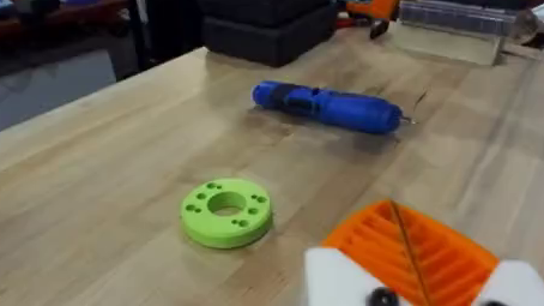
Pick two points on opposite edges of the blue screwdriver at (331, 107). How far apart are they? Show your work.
Actual size: about 4.2 cm
Edge pixels: (328, 123), (334, 92)
Size in pixels = sqrt((334 - 328)^2 + (123 - 92)^2) = 32 px
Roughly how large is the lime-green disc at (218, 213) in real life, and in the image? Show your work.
Actual size: about 8.6 cm
Edge pixels: (181, 213), (271, 213)
Size in pixels = 271 - 181 = 90 px
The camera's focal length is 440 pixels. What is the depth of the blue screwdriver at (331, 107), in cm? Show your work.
Depth = focal length * actual size / size in pixels = 440 * 4.2 / 32 = 57.8 cm
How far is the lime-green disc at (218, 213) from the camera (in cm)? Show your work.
Depth = focal length * actual size / size in pixels = 440 * 8.6 / 90 = 42.0 cm
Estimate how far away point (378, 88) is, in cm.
68.8
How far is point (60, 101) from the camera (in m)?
1.474
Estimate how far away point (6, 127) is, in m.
1.392
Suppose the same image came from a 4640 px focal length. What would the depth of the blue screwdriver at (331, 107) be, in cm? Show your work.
Depth = focal length * actual size / size in pixels = 4640 * 4.2 / 32 = 609.0 cm
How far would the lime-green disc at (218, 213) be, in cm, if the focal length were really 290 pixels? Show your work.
Depth = focal length * actual size / size in pixels = 290 * 8.6 / 90 = 27.7 cm
